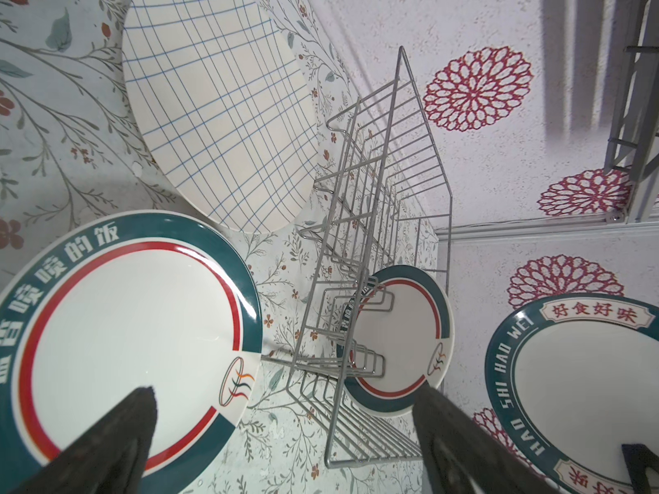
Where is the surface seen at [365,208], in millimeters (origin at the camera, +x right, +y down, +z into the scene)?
(62, -68, 546)

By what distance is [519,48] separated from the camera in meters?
0.50

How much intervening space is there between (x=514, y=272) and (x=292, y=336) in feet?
2.50

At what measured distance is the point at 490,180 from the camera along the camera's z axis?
775 mm

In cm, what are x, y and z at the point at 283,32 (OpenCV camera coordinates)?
(-6.5, -27.3, 36.9)

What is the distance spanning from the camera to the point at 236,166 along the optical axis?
0.928 feet

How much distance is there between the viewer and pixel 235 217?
0.900 feet

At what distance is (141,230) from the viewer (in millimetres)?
180

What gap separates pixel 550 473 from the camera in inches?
12.87

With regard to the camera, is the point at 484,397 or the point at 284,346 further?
the point at 484,397

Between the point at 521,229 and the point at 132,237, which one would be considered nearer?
the point at 132,237

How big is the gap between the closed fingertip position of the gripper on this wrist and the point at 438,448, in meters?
0.05

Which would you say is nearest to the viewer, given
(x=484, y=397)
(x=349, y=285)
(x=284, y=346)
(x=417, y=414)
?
(x=417, y=414)

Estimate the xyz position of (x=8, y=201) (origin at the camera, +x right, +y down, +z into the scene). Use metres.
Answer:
(-0.198, -0.027, 0.140)

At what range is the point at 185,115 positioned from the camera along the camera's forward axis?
237mm

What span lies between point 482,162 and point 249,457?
739 mm

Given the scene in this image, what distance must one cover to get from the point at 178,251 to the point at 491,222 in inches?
36.91

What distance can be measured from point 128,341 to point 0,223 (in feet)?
0.34

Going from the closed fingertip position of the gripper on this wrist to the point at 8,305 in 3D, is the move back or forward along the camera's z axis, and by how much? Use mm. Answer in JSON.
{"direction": "forward", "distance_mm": 26}

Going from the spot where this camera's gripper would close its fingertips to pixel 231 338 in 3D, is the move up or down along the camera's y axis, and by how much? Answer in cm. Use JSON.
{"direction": "down", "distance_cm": 3.2}

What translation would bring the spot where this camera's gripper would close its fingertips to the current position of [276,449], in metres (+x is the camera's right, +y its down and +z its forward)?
(-0.047, 0.171, 0.224)

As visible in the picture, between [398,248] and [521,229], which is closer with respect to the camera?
[398,248]

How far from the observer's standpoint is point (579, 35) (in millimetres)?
479

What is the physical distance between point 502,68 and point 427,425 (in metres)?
0.62

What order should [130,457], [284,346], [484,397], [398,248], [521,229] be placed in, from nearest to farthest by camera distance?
[130,457] < [284,346] < [398,248] < [484,397] < [521,229]

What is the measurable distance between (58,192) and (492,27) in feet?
2.01

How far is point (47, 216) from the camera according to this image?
0.15 meters
